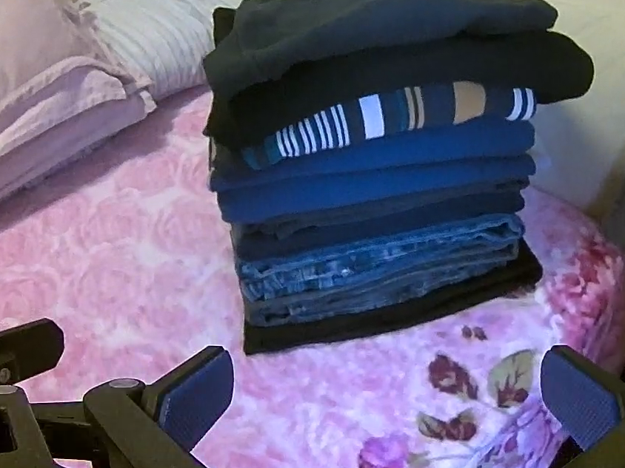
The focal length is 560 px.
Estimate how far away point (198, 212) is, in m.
0.85
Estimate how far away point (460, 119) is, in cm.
54.7
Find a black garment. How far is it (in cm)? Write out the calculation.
Pixel: (384, 321)
Opposite edges: (244, 348), (538, 262)
Size in the image = √((538 − 244)² + (348 − 262)²) = 306 px
Actual size ≈ 37.2 cm
Depth = focal length × actual size / size in the image = 560 × 37.2 / 306 = 68.1 cm
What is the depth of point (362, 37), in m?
0.47
